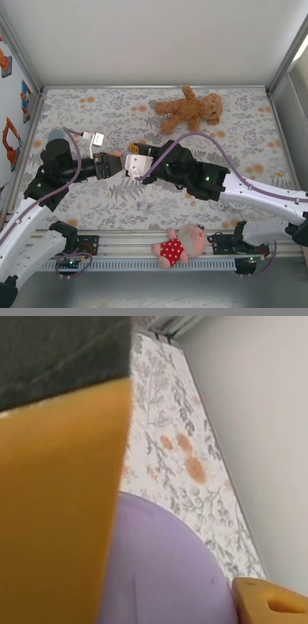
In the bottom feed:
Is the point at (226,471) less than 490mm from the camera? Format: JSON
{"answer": false}
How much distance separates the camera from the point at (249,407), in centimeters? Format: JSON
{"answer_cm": 82.9}
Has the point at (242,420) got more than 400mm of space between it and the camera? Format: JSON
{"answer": true}
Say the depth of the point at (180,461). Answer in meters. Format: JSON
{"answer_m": 0.701}
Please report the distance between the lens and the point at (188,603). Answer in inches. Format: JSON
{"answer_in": 3.3}
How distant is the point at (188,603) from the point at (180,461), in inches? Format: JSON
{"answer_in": 24.4}
